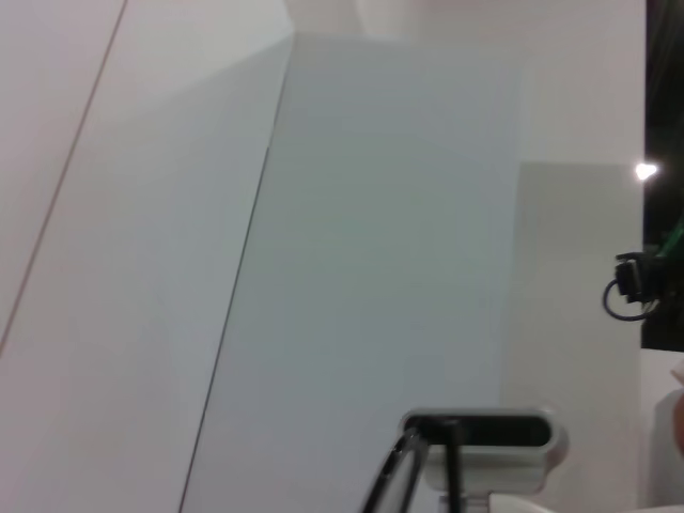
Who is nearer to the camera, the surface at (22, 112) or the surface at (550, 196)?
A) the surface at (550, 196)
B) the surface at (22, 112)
B
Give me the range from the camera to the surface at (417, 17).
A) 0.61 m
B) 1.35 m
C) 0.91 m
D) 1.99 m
D
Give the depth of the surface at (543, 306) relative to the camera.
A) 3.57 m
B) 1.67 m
B
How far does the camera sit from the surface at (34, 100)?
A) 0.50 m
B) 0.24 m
A
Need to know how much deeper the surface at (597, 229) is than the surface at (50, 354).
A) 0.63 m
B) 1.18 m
B
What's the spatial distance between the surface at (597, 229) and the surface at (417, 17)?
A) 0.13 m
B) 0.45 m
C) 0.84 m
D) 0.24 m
C
